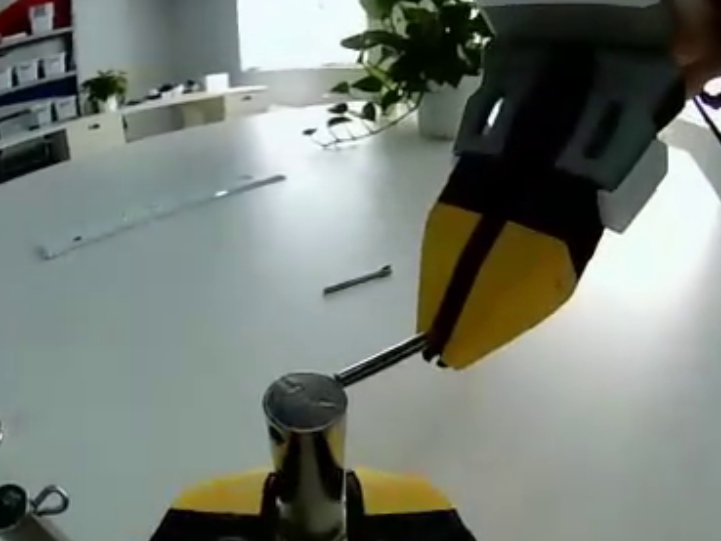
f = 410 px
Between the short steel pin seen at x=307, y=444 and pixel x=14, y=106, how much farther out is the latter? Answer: 314.5 cm behind.
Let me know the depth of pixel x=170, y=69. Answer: Maybe 465.9 cm.
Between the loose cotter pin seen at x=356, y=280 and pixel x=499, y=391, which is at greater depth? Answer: The loose cotter pin seen at x=356, y=280 is the more distant one.
